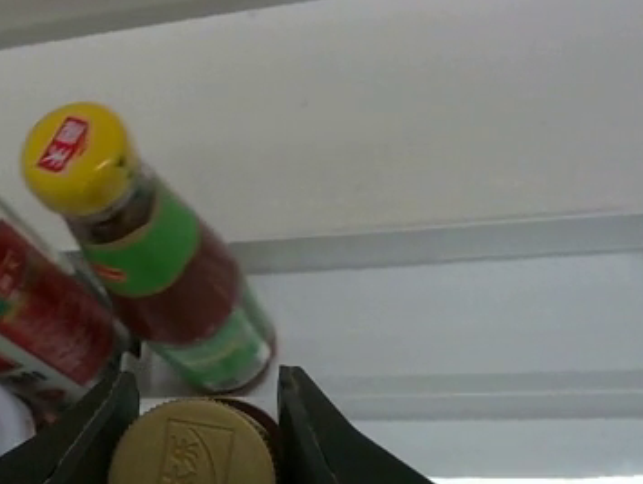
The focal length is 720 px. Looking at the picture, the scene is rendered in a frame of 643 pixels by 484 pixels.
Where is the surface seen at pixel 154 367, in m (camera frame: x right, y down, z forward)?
(-0.087, 0.065, 0.361)

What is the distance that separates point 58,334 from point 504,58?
0.293 metres

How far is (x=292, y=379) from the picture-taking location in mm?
132

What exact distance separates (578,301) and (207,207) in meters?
0.203

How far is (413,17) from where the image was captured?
0.453 meters

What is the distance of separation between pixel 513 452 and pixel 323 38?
0.269m

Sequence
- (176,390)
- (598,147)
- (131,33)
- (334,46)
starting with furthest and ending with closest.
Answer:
(131,33)
(334,46)
(598,147)
(176,390)

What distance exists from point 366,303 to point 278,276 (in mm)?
49

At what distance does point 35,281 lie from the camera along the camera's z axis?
0.262 m

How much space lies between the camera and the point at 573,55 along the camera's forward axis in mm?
424

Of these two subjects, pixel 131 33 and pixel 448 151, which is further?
pixel 131 33

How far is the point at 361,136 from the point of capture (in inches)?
16.51

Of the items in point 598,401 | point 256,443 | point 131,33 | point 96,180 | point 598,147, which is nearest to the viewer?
point 256,443

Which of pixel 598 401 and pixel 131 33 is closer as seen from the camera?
pixel 598 401

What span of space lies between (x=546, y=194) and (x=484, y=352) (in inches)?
3.66

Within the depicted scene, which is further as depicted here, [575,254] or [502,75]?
[502,75]

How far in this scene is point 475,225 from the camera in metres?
0.343

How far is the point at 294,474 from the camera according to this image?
102mm

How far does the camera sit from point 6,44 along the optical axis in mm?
504

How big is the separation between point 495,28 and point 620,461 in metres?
0.252

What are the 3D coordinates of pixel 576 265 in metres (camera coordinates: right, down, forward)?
(0.123, 0.012, 0.364)

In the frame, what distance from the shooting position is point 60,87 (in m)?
0.473

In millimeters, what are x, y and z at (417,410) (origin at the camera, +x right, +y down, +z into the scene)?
(45, 80, 340)
